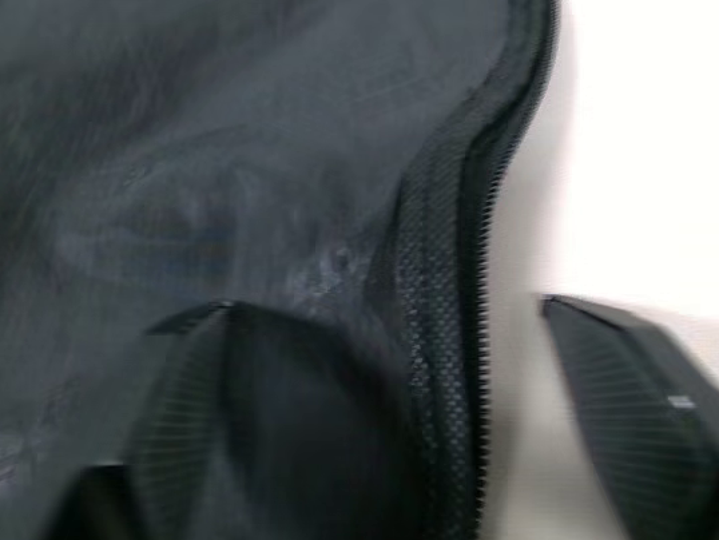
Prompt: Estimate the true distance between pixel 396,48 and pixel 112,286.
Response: about 9.2 cm

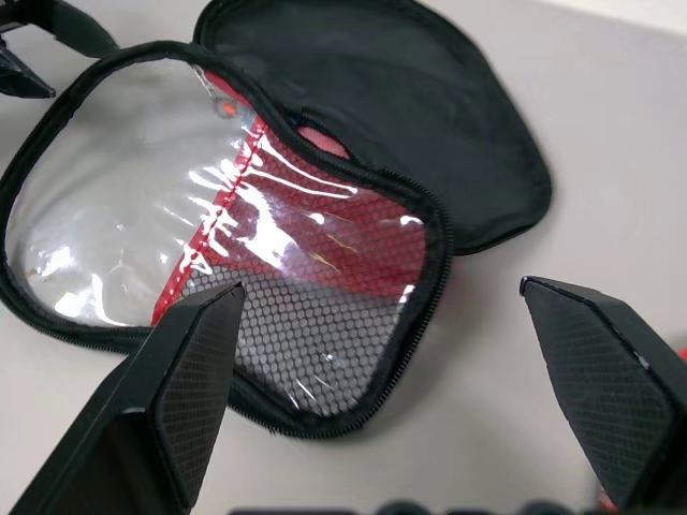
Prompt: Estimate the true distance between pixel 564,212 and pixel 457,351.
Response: about 11.1 cm

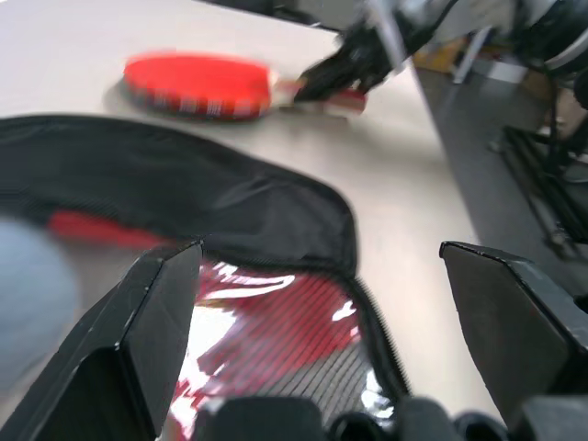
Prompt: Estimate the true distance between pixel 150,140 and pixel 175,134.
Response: about 2.1 cm

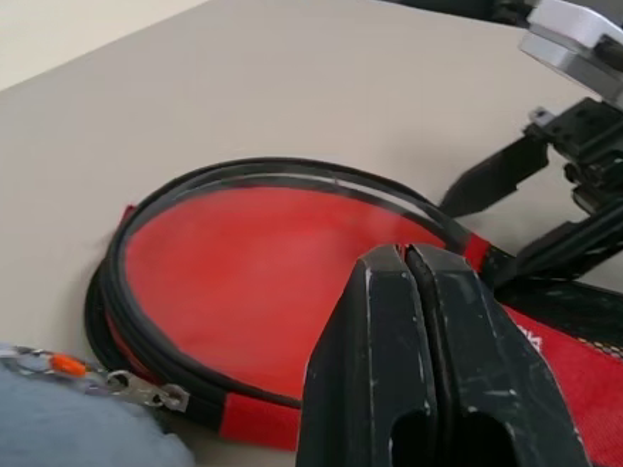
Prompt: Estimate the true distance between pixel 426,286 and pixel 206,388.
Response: about 14.0 cm

